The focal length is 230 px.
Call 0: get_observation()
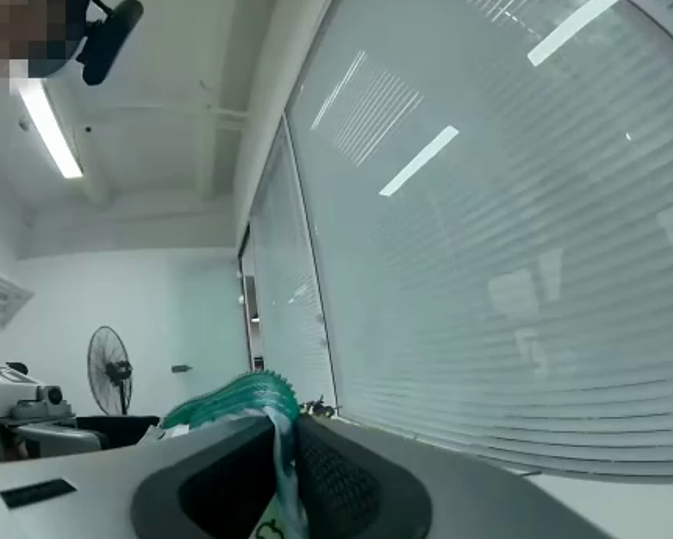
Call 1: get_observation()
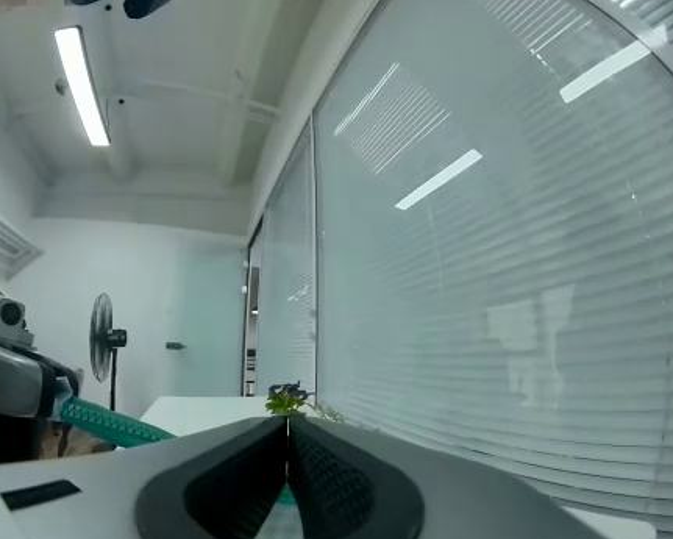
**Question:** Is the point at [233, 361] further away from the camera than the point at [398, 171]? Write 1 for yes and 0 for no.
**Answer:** 1

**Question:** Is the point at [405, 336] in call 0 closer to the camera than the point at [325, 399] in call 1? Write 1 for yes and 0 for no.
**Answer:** 1

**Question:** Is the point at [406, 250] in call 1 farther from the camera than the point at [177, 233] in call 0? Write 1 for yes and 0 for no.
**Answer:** 0

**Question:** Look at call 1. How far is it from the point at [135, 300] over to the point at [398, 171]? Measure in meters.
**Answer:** 2.78 meters

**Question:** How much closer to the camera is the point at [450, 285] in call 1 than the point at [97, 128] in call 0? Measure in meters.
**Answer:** 1.00 meters

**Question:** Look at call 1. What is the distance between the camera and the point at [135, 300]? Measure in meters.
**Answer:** 1.99 meters

